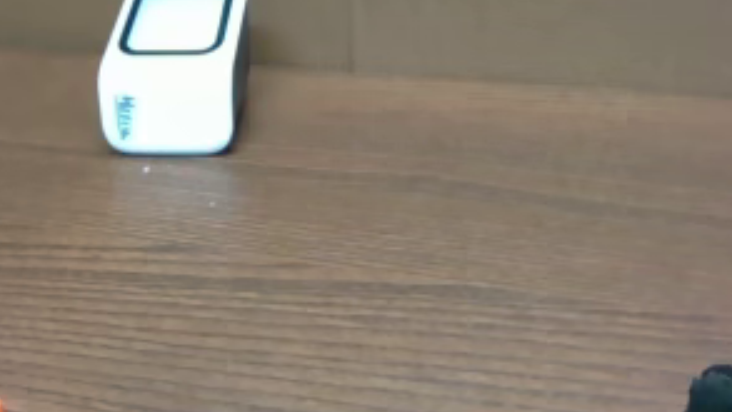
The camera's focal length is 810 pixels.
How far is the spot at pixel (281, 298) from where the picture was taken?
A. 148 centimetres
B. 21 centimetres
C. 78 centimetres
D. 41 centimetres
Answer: D
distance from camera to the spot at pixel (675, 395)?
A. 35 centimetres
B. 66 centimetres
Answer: A
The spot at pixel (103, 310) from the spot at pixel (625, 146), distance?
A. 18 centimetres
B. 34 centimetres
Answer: B
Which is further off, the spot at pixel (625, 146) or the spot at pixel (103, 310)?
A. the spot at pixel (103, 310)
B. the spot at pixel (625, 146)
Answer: B
